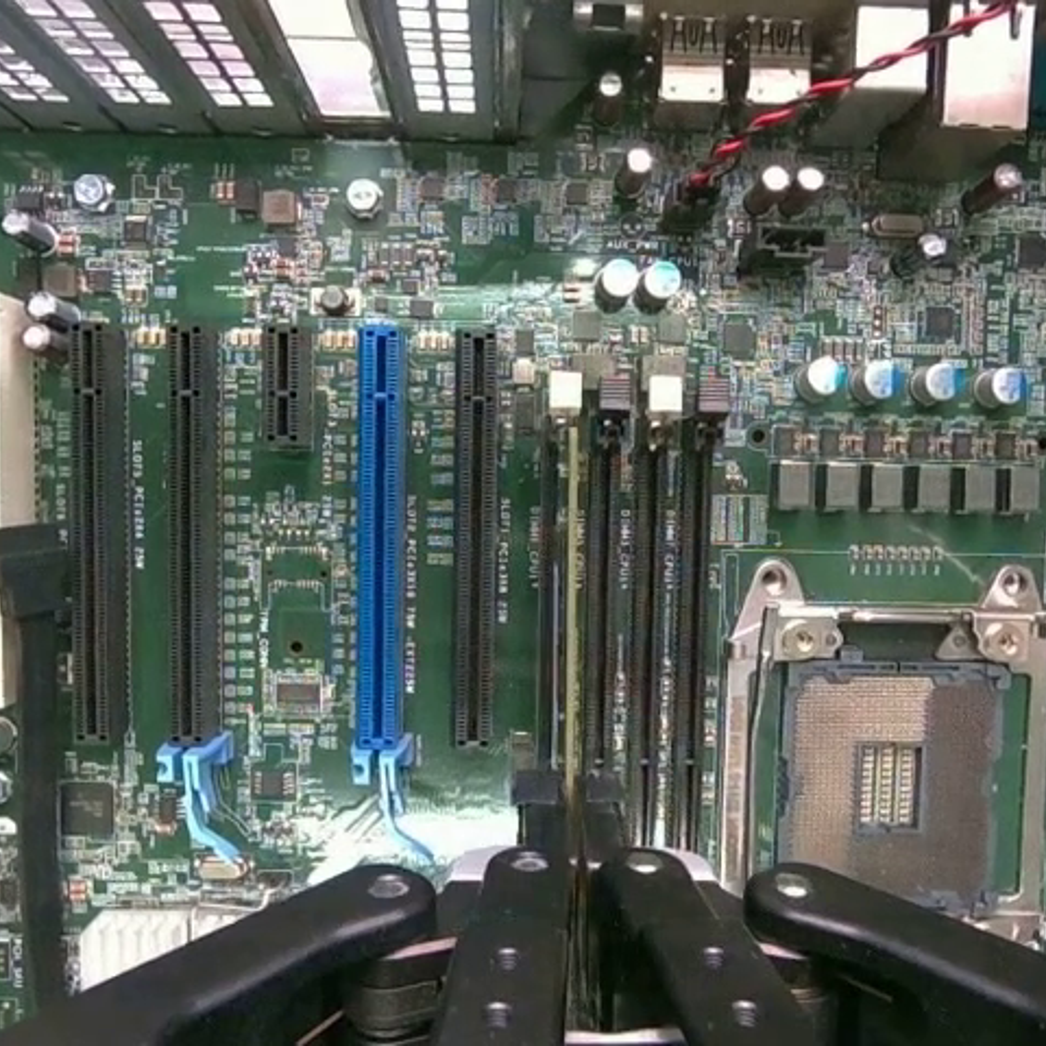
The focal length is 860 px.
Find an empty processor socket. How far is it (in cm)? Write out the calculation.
Location: (894, 774)
Edges: (790, 775), (994, 786)
Apparent size = √((994 - 790)² + (786 - 775)²) = 204 px
Physical size ≈ 4.8 cm
Depth = focal length · physical size / apparent size = 860 · 4.8 / 204 = 20.2 cm
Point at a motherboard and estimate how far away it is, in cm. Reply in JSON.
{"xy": [314, 611], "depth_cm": 19.2}
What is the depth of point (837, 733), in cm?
19.5
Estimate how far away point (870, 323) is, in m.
0.192
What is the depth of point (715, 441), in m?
0.179
